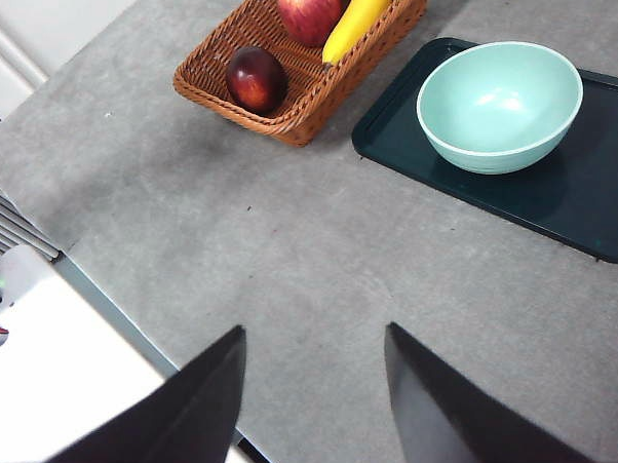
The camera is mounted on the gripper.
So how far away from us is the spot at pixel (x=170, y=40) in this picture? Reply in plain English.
The distance between the camera and the spot at pixel (x=170, y=40) comes out to 662 millimeters.
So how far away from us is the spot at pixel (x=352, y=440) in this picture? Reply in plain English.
The distance between the camera and the spot at pixel (x=352, y=440) comes out to 321 millimeters.
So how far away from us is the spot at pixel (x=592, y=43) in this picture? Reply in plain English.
The distance between the camera and the spot at pixel (x=592, y=43) comes out to 426 millimeters.
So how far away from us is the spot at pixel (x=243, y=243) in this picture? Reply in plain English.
The distance between the camera and the spot at pixel (x=243, y=243) comes out to 438 millimeters.
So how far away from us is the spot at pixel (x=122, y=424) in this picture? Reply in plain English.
The distance between the camera and the spot at pixel (x=122, y=424) comes out to 77 millimeters.
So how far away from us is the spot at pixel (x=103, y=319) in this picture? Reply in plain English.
The distance between the camera and the spot at pixel (x=103, y=319) comes out to 446 millimeters.
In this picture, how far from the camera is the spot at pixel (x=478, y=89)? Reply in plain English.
The z-distance from the camera to the spot at pixel (x=478, y=89) is 408 millimeters.
